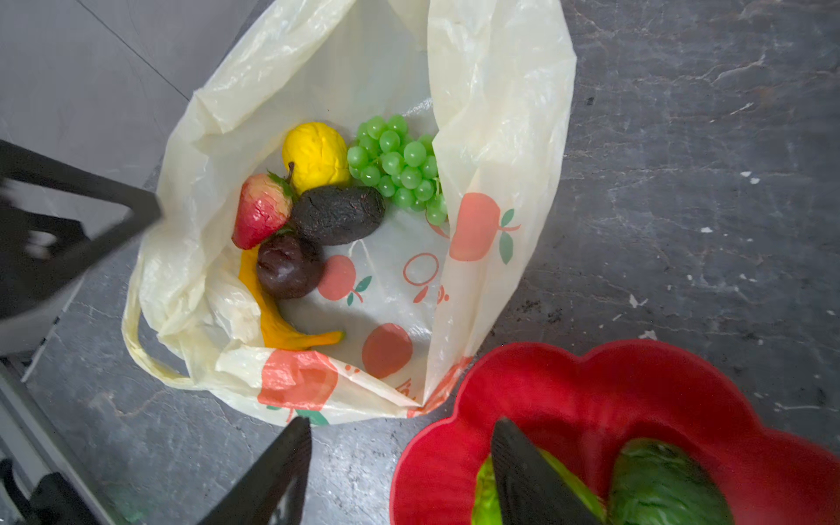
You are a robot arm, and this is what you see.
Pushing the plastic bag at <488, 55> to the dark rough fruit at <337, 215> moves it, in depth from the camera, farther
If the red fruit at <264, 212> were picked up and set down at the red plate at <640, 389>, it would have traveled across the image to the right.
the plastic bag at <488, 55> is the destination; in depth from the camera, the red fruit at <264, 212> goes closer
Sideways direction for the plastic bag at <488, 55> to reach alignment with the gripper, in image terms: left.
